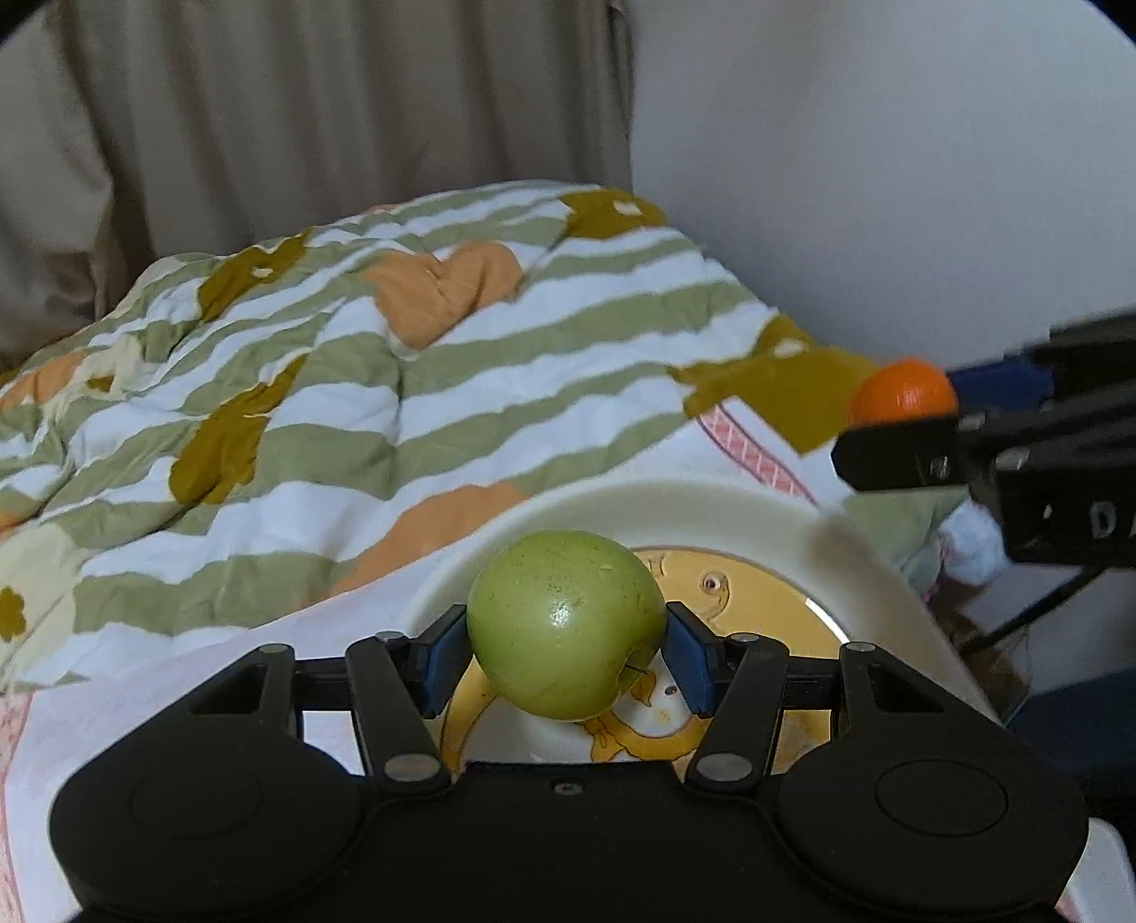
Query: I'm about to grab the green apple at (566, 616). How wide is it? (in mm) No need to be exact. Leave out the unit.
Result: 49
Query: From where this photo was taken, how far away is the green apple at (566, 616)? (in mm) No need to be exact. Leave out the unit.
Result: 123
